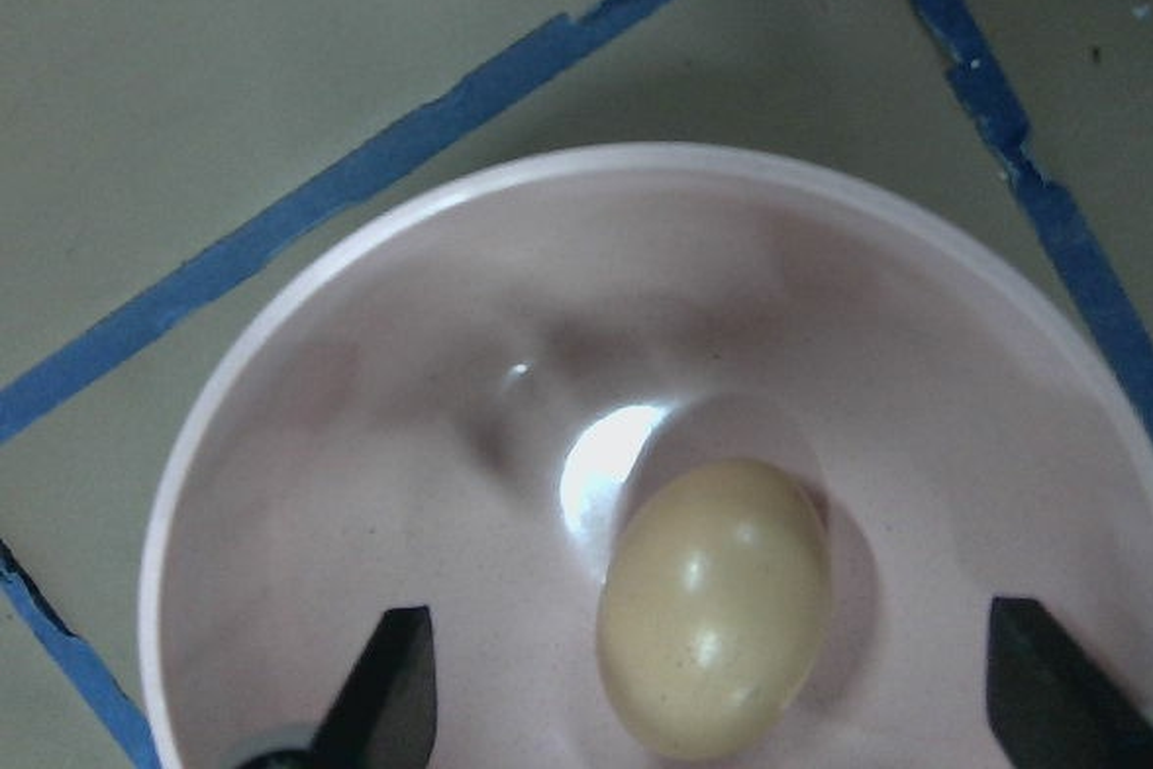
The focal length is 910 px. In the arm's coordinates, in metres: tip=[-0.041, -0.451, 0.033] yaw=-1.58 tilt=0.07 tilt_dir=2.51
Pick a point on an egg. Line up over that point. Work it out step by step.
Egg: pixel (712, 601)
Spot straight below the gripper: (703, 626)
Error right in the image ≈ 0.002 m
Error up in the image ≈ 0.005 m
Image right, in the arm's axes = (cos(yaw), sin(yaw)) = (cos(-1.58), sin(-1.58)) = (-0.009, -1.000)
Image up, in the arm's axes = (-sin(yaw), cos(yaw)) = (1.000, -0.009)
Move = error right · image right + error up · image up = 0.002 · (-0.009, -1.000) + 0.005 · (1.000, -0.009) = (0.005, -0.002) m
Target = tip + move = (-0.041, -0.451) + (0.005, -0.002) = (-0.036, -0.453) m
Length of the move = √(0.005² + (-0.002)²) = 0.005 m
Lined up to begin with (within 0.02 m)? 0.005 < 0.02, so yes
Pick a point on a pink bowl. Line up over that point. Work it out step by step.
Pink bowl: pixel (393, 414)
Spot straight below the gripper: (703, 626)
Error right in the image ≈ -0.058 m
Error up in the image ≈ 0.034 m
Image right, in the arm's axes = (cos(yaw), sin(yaw)) = (cos(-1.58), sin(-1.58)) = (-0.009, -1.000)
Image up, in the arm's axes = (-sin(yaw), cos(yaw)) = (1.000, -0.009)
Move = error right · image right + error up · image up = -0.058 · (-0.009, -1.000) + 0.034 · (1.000, -0.009) = (0.035, 0.058) m
Target = tip + move = (-0.041, -0.451) + (0.035, 0.058) = (-0.006, -0.393) m
Length of the move = √(0.035² + 0.058²) = 0.068 m
Lined up to begin with (within 0.02 m)? 0.068 ≥ 0.02, so no
